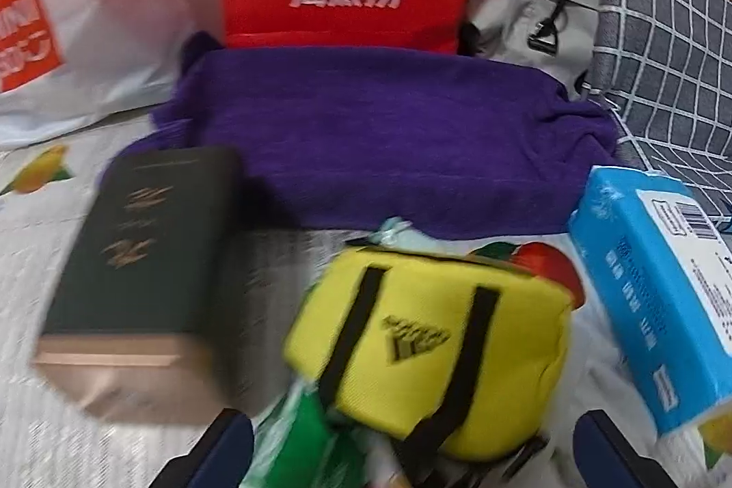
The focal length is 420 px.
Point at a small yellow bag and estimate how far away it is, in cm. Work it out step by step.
Location: (439, 352)
Edges: (412, 462), (437, 255)
Span in the image = √((437 - 412)² + (462 - 255)²) = 209 px
True span ≈ 7.9 cm
Depth = focal length · true span / span in the image = 420 · 7.9 / 209 = 15.9 cm
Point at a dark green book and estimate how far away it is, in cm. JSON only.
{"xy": [139, 330], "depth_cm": 12.2}
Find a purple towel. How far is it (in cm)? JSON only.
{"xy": [469, 148], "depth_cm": 31.3}
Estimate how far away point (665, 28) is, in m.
0.300
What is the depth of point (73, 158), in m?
0.254
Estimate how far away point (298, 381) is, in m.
0.186
